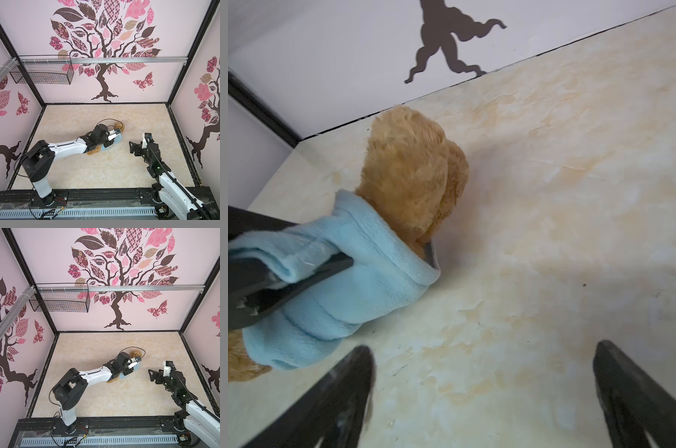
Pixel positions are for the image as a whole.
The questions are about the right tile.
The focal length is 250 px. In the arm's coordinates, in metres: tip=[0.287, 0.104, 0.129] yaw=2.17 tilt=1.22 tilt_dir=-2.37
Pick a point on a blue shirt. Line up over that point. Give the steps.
Blue shirt: at (351, 286)
Spot straight below the gripper: (548, 396)
Offset right in the image ~ -0.117 m
Offset up in the image ~ 0.059 m
Image right, in the arm's axes = (cos(yaw), sin(yaw)) = (cos(2.17), sin(2.17)) = (-0.564, 0.826)
Image up, in the arm's axes = (-sin(yaw), cos(yaw)) = (-0.826, -0.564)
Move = offset right * image right + offset up * image up = -0.117 * (-0.564, 0.826) + 0.059 * (-0.826, -0.564) = (0.017, -0.130) m
Goal = tip + move = (0.287, 0.104) + (0.017, -0.130) = (0.304, -0.026) m
Length of the move = sqrt(0.017**2 + (-0.130)**2) = 0.131 m
Lined up already (within 0.02 m)? 0.131 >= 0.02, so no
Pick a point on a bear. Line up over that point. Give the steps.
Bear: at (413, 174)
Spot straight below the gripper: (548, 396)
Offset right in the image ~ -0.049 m
Offset up in the image ~ 0.112 m
Image right, in the arm's axes = (cos(yaw), sin(yaw)) = (cos(2.17), sin(2.17)) = (-0.564, 0.826)
Image up, in the arm's axes = (-sin(yaw), cos(yaw)) = (-0.826, -0.564)
Move = offset right * image right + offset up * image up = -0.049 * (-0.564, 0.826) + 0.112 * (-0.826, -0.564) = (-0.065, -0.104) m
Goal = tip + move = (0.287, 0.104) + (-0.065, -0.104) = (0.222, 0.000) m
Length of the move = sqrt((-0.065)**2 + (-0.104)**2) = 0.123 m
Lined up already (within 0.02 m)? 0.123 >= 0.02, so no
